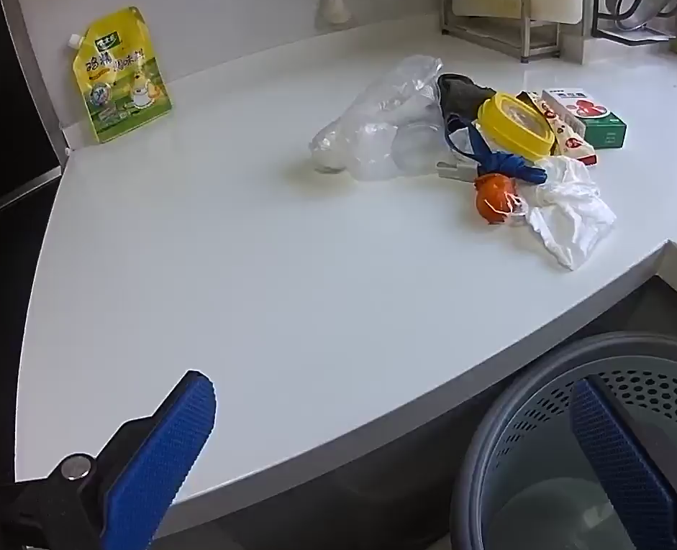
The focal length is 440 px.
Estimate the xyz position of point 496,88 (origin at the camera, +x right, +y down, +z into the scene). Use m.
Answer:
(0.192, -0.232, 0.486)

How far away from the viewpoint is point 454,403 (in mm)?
247

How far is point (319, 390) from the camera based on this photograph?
23.4cm

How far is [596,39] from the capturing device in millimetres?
515

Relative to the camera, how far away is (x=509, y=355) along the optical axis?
0.239 m

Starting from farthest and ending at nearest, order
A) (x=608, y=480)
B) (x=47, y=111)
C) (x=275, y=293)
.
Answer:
(x=47, y=111), (x=275, y=293), (x=608, y=480)

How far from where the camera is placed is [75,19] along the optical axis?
476 mm

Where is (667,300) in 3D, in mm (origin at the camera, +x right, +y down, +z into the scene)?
(281, 26, 303)

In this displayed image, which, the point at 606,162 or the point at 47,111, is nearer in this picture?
the point at 606,162

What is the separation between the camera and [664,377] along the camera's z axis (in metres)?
0.287

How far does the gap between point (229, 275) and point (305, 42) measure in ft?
1.614

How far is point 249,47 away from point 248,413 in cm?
58.3

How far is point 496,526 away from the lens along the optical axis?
1.353ft

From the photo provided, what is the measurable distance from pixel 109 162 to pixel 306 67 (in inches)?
13.13

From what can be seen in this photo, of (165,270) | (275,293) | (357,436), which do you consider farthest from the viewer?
(165,270)

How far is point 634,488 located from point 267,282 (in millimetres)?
258

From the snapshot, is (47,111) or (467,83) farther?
(47,111)

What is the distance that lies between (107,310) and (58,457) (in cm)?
12.4

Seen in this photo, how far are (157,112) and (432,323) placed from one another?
54.3 centimetres

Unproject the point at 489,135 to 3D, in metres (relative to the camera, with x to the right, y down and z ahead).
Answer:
(0.119, -0.112, 0.325)

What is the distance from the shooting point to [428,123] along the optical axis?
33.5 cm

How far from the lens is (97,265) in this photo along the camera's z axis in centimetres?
35.2

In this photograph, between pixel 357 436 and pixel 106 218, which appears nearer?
pixel 357 436
